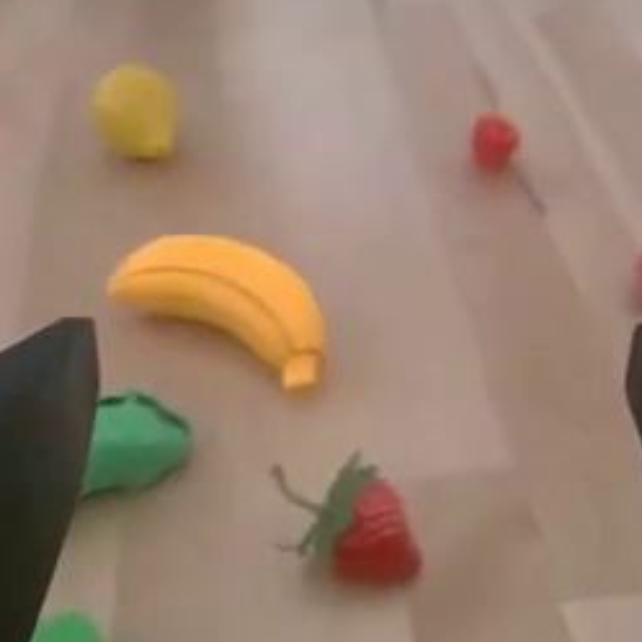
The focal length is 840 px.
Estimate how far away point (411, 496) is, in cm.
29.0
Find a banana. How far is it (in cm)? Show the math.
Position in the image: (204, 279)
Edges: (139, 249), (322, 344)
Apparent size = sqrt((322 - 139)^2 + (344 - 249)^2) = 206 px
Real size: about 8.5 cm
Distance from the camera = focal length * real size / apparent size = 840 * 8.5 / 206 = 34.7 cm
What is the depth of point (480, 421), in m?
0.310
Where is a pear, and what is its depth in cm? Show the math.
Position in the image: (135, 101)
Edges: (135, 65), (135, 158)
Apparent size = 158 - 65 = 93 px
Real size: about 4.6 cm
Distance from the camera = focal length * real size / apparent size = 840 * 4.6 / 93 = 41.5 cm
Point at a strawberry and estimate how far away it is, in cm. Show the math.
Position in the image: (359, 540)
Edges: (339, 474), (360, 583)
Apparent size = sqrt((360 - 339)^2 + (583 - 474)^2) = 111 px
Real size: about 3.4 cm
Distance from the camera = focal length * real size / apparent size = 840 * 3.4 / 111 = 25.7 cm
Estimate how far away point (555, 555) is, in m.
0.272
